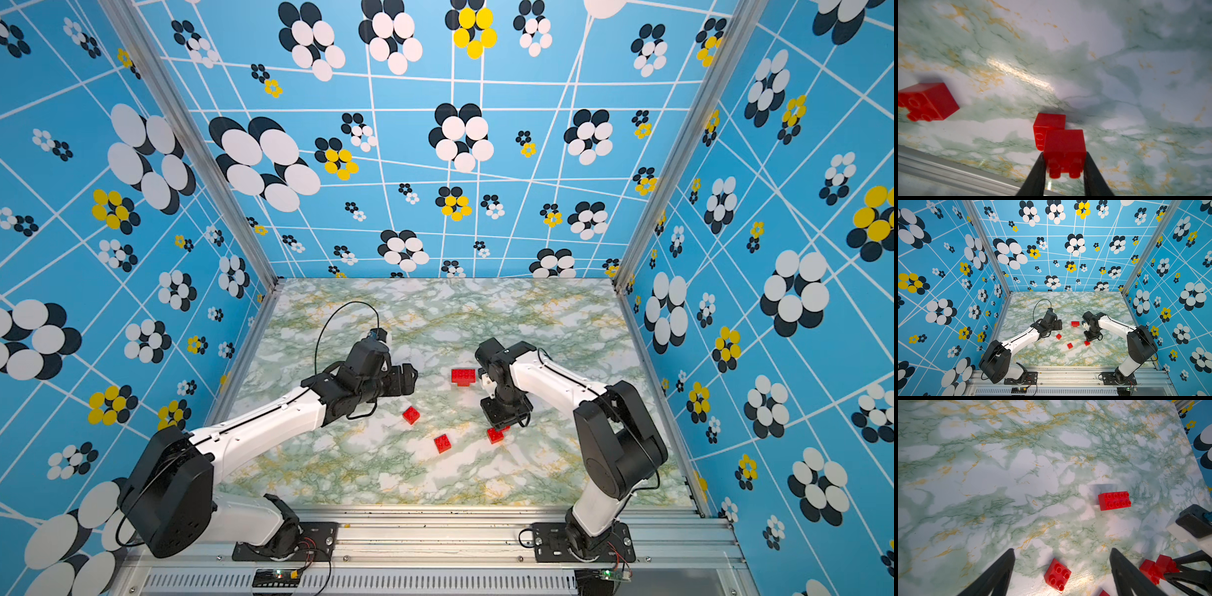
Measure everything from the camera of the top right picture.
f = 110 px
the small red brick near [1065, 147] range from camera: 8.4 centimetres
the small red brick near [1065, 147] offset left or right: 0.3 centimetres to the right
